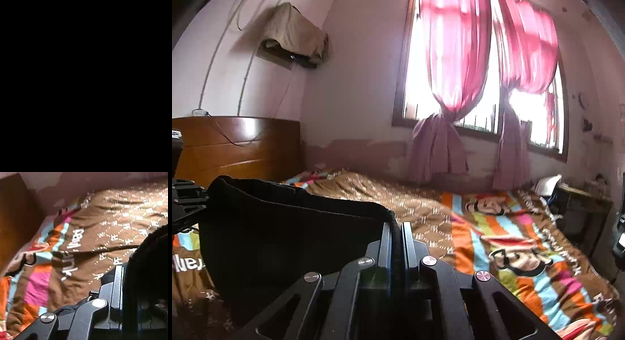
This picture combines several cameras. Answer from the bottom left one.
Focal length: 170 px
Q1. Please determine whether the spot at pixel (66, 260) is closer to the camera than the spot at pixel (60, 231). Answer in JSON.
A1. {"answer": true}

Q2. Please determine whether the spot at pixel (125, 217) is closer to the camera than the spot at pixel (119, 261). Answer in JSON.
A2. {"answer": false}

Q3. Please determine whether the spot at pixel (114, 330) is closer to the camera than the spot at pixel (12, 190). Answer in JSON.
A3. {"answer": true}

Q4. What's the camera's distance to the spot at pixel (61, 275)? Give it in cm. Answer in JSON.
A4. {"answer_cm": 62.9}

